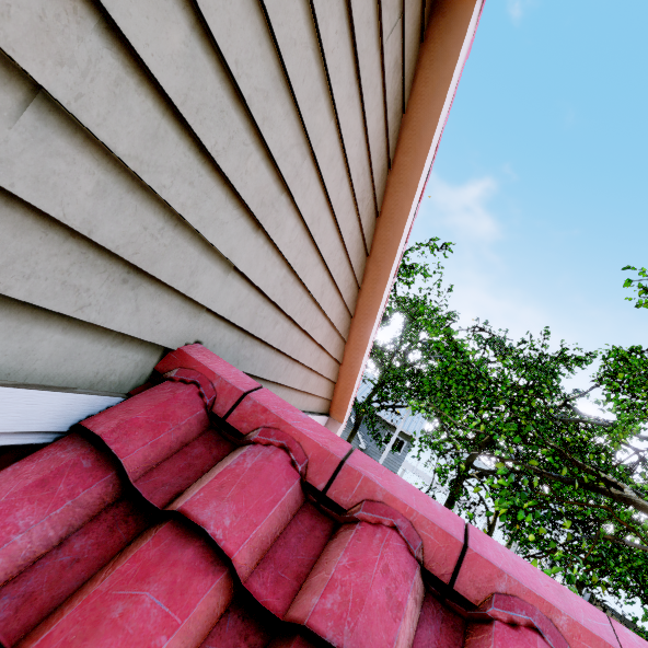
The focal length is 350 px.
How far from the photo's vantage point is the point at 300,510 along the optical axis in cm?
131

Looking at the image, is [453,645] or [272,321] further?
[272,321]

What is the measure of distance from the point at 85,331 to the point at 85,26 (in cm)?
88

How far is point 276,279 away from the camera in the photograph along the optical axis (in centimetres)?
219

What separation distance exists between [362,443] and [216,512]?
98.8ft

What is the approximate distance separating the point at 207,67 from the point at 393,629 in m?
1.83

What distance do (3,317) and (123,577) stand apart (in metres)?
0.80

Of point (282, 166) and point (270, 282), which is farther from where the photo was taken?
point (270, 282)

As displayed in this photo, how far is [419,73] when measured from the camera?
2453mm

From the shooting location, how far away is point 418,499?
4.45 ft

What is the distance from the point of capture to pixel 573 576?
313 cm

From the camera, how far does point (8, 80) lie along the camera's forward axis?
80cm

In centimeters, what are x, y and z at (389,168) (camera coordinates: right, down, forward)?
(54, -130, 291)

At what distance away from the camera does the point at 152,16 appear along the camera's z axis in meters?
0.96

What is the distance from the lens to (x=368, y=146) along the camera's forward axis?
240 cm

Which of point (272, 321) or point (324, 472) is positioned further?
point (272, 321)

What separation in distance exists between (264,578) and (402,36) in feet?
9.20

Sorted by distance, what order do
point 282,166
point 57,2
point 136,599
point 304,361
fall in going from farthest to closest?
point 304,361
point 282,166
point 136,599
point 57,2

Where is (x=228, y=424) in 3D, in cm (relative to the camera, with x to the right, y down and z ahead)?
(-40, 42, 148)

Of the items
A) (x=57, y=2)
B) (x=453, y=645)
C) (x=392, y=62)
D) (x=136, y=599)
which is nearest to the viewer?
(x=57, y=2)

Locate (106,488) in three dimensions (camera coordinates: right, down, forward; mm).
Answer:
(-718, 544, 1173)

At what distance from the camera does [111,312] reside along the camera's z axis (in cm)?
129

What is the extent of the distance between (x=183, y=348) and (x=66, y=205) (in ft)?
2.74
